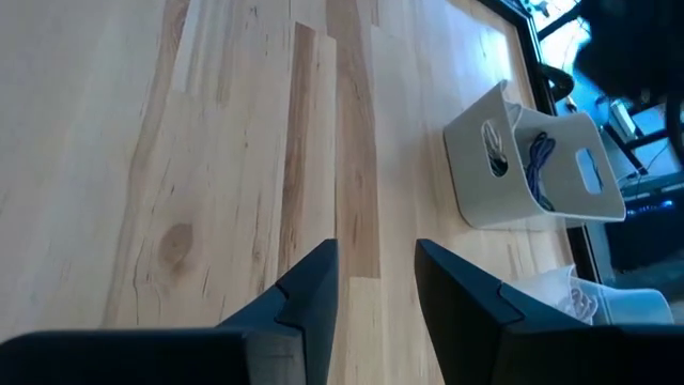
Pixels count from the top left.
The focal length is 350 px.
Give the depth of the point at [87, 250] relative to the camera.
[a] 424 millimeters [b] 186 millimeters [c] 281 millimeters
b
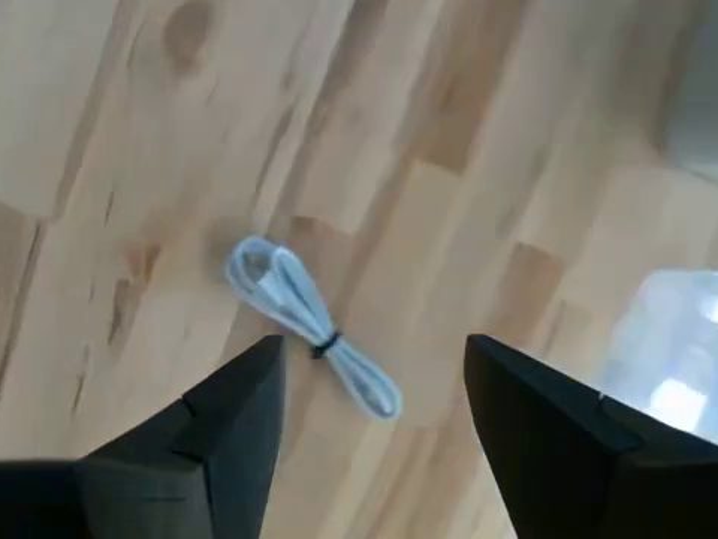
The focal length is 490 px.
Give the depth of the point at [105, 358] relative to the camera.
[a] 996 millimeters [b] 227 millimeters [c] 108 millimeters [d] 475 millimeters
b
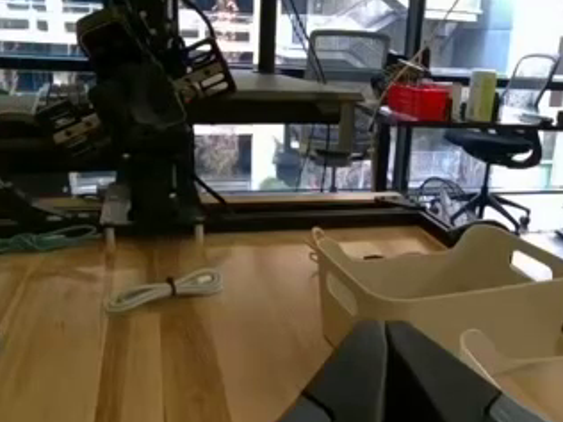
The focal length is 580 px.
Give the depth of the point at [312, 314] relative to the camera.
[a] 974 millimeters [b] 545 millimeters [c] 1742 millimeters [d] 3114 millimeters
b
